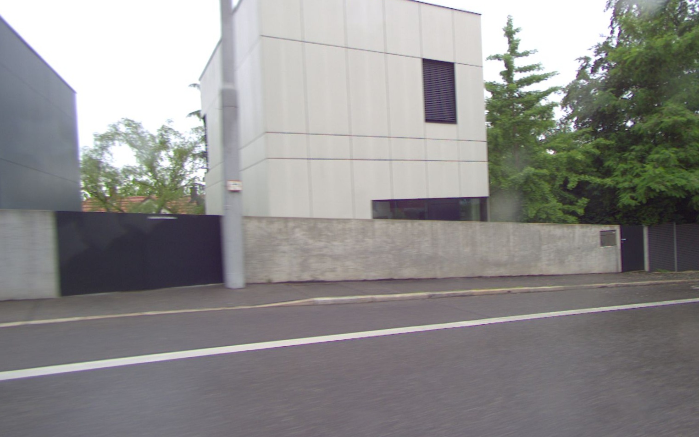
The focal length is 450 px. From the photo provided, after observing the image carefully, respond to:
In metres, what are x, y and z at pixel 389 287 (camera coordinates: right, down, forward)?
(0.80, 1.33, 8.96)

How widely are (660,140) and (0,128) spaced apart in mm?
20963

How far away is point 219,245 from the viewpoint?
8881mm

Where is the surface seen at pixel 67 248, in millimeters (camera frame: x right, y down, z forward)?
(-4708, 483, 7698)

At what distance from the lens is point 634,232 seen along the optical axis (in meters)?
14.8

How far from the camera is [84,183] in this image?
2399 centimetres

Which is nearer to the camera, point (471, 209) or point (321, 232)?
point (321, 232)

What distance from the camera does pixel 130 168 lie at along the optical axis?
2481 cm

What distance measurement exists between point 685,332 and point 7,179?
13480mm

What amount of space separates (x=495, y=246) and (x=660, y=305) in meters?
4.35

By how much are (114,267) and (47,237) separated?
109cm

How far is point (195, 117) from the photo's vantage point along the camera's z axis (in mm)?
26115

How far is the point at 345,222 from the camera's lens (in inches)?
399

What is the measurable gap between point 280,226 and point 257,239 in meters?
0.53

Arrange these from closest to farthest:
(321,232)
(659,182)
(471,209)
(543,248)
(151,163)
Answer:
(321,232) < (543,248) < (659,182) < (151,163) < (471,209)

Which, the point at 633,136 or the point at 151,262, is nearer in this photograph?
the point at 151,262

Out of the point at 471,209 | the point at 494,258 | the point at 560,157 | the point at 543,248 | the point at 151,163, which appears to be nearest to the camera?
the point at 494,258

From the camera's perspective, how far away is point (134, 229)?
27.0 feet

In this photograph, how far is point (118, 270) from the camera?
8.02 m

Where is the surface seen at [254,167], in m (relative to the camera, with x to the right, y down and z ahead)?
(-2.43, -1.26, 11.74)

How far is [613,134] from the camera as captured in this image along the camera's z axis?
16.0 meters

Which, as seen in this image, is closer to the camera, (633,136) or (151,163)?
(633,136)

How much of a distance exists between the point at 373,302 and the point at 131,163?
27.4m
